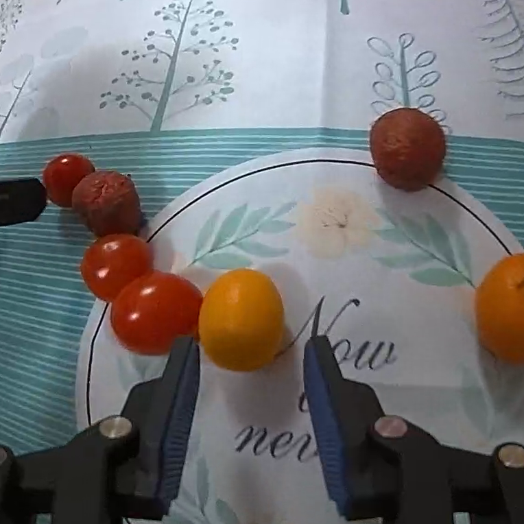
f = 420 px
Q1. Find the true width of the yellow fruit at pixel x=243, y=306.
A1. 2.8 centimetres

Q2. how far away is the yellow fruit at pixel x=243, y=306 from the camera in this shot
A. 26.6 centimetres
B. 13.5 centimetres
A2. B

